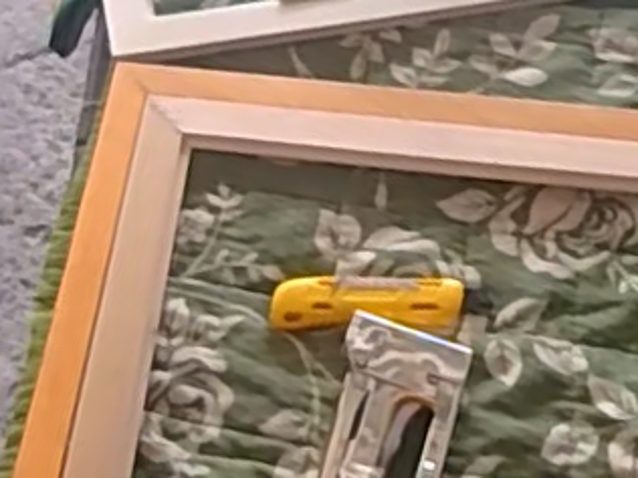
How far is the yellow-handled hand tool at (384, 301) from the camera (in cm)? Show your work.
Opposite edges: (270, 303), (465, 308)
Actual size across the view ≈ 13.2 cm
Apparent size = √((465 - 270)² + (308 - 303)²) = 195 px
Focal length ≈ 1130 px
Distance = focal length · actual size / apparent size = 1130 · 13.2 / 195 = 76.5 cm
